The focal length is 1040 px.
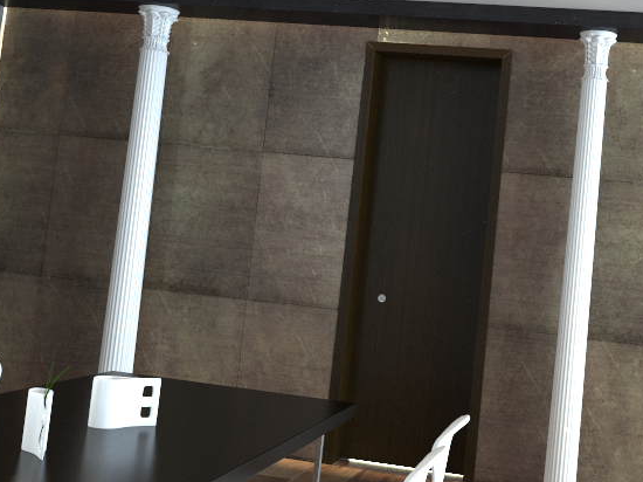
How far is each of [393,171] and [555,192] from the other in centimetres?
115

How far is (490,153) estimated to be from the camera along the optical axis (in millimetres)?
6909

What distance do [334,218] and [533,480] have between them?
2102 millimetres

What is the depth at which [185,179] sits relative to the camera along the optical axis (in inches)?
285

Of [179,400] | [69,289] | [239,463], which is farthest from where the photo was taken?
[69,289]

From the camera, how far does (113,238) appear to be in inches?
290

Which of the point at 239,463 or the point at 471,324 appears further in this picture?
the point at 471,324

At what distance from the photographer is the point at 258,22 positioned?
7.12m

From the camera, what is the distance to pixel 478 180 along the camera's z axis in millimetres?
6924

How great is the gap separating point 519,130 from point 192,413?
3.39 m

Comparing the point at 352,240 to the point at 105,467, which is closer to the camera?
the point at 105,467

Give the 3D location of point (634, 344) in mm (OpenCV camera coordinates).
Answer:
(1949, 647, 6406)

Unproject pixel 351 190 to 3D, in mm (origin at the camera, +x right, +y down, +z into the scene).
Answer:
(200, -340, 6911)

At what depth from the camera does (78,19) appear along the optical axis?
7.49m

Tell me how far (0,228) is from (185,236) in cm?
140

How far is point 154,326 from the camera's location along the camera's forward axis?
7256 millimetres

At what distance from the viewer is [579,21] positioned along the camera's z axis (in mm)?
6123

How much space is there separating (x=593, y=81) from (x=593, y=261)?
1140 millimetres

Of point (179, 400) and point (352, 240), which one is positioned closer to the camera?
point (179, 400)

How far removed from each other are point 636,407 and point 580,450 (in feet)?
1.45

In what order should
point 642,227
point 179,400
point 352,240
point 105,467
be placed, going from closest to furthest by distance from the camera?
point 105,467
point 179,400
point 642,227
point 352,240

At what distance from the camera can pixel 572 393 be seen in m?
6.20

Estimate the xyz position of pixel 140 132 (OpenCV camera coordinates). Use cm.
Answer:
(-120, -72, 699)
